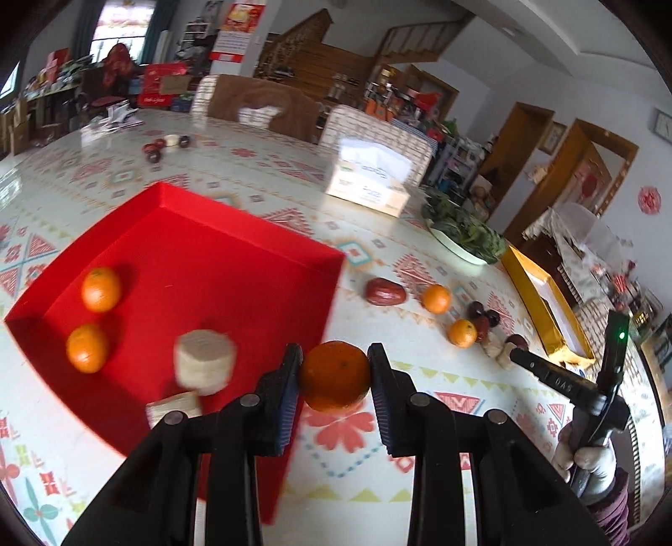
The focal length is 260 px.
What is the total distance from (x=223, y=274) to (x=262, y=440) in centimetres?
18.6

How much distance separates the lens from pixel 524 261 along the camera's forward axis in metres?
0.56

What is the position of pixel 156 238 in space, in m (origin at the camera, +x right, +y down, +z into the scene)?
(-0.184, -0.046, 0.217)

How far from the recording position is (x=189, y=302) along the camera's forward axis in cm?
18.8

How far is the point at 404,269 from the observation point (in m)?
0.35

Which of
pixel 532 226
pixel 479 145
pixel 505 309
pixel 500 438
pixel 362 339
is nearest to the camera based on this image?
pixel 500 438

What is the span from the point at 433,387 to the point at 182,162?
479 mm

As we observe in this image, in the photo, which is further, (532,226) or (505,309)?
(532,226)

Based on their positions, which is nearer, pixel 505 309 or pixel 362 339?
pixel 362 339

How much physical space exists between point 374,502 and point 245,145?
1.970 feet

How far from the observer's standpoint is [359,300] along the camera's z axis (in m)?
0.27

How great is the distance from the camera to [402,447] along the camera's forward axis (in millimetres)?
64

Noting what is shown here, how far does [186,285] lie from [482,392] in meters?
0.32

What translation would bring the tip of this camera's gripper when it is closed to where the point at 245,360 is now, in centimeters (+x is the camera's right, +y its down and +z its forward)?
(-6.6, 2.2, 4.6)

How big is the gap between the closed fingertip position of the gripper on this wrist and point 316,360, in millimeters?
26

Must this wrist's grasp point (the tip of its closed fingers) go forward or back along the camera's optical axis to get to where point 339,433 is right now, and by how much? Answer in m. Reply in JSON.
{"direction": "forward", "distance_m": 0.034}

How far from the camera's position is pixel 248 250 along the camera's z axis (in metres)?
0.26

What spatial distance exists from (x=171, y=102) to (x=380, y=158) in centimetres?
255.6

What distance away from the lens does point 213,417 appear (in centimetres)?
7.1

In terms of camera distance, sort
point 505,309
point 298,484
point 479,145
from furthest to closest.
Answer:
point 479,145 → point 505,309 → point 298,484

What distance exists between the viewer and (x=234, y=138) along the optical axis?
48.4cm

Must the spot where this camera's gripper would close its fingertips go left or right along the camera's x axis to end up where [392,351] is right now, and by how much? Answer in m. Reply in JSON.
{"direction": "right", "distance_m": 0.055}

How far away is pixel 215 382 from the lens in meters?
0.14

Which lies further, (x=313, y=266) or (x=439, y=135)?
(x=439, y=135)

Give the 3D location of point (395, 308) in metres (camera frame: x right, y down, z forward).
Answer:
(0.068, 0.028, 0.282)

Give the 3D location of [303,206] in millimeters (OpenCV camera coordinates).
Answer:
(-46, -111, 363)

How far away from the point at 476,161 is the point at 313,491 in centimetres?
430.0
